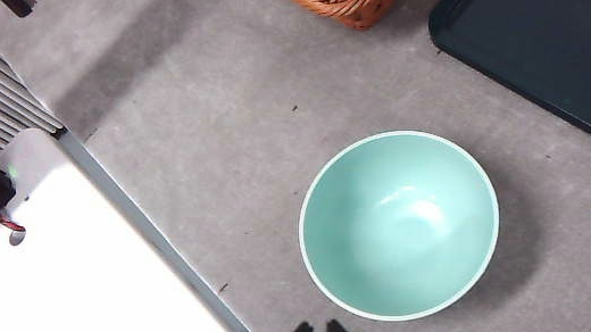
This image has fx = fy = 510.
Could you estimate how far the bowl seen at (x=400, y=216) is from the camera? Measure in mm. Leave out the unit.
364
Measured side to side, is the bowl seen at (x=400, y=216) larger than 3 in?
yep
